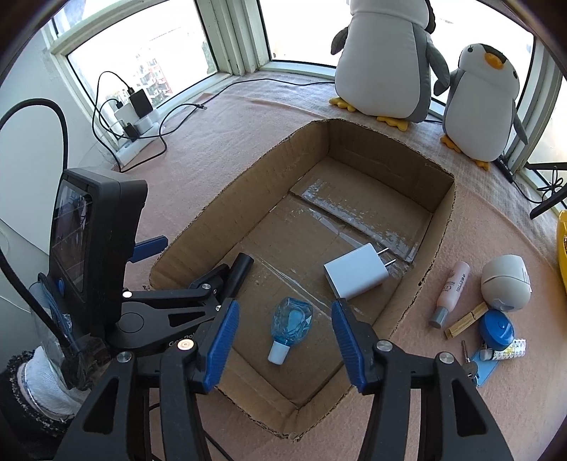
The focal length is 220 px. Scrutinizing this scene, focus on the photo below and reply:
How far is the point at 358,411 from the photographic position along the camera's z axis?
0.468 feet

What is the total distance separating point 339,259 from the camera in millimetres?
181

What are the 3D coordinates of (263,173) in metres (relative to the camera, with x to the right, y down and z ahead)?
(-0.020, -0.073, 0.208)

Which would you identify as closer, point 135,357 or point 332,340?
point 135,357

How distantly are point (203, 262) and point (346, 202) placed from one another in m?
0.161

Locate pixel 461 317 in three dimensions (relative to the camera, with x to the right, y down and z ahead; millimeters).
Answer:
(181, 72, 160)

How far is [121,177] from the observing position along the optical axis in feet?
0.263

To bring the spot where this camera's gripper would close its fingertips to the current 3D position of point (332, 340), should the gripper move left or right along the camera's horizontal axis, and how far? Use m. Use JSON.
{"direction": "right", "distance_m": 0.040}

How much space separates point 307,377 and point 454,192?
206 mm

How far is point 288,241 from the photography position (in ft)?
0.728

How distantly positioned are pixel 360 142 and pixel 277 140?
135mm

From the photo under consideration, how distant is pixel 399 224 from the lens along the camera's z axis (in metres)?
0.208

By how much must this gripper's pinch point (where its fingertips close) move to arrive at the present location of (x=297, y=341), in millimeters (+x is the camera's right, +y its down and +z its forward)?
(9, 39, 36)

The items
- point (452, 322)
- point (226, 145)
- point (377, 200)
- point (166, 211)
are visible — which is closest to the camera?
point (452, 322)

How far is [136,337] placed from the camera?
3.66 inches

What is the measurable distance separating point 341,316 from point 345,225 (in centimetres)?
13.8

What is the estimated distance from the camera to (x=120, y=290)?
86 mm

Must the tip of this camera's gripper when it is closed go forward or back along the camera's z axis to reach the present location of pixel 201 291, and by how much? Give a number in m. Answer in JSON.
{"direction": "forward", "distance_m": 0.025}

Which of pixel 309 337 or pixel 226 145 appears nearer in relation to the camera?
pixel 309 337

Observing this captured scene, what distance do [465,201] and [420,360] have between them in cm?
26.2

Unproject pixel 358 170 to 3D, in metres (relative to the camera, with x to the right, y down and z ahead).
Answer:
(0.092, -0.095, 0.250)

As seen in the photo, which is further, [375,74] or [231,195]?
[375,74]

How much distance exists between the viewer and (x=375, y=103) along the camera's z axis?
28.4cm

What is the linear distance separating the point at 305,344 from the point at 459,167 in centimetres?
33.6

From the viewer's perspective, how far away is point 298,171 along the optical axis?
0.246 metres

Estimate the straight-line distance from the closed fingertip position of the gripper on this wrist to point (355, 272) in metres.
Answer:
0.073

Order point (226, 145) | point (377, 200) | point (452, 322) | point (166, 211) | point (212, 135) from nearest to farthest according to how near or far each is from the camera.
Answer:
point (452, 322), point (377, 200), point (166, 211), point (226, 145), point (212, 135)
